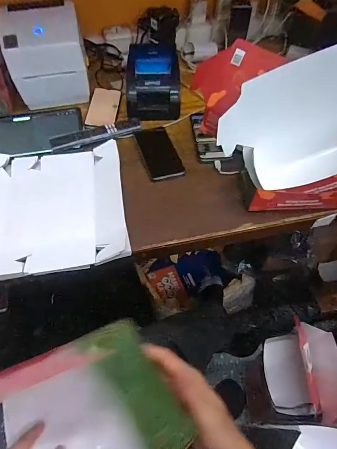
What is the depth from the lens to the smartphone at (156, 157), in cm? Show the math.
Edge pixels: (150, 128), (169, 178)
Physical size across the view ≈ 11.5 cm
Apparent size = √((169 - 150)² + (178 - 128)²) = 53 px
Focal length ≈ 300 px
Distance from the camera = focal length × physical size / apparent size = 300 × 11.5 / 53 = 65.1 cm
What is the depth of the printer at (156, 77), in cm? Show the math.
Edge pixels: (152, 43), (152, 120)
Physical size across the view ≈ 18.6 cm
Apparent size = 120 - 43 = 77 px
Distance from the camera = focal length × physical size / apparent size = 300 × 18.6 / 77 = 72.5 cm
